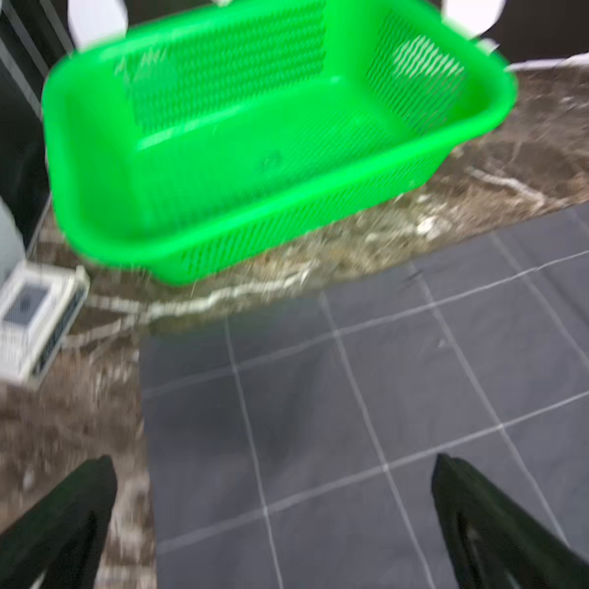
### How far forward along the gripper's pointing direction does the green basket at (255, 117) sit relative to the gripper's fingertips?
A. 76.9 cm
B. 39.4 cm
B.

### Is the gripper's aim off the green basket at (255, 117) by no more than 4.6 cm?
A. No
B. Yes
A.

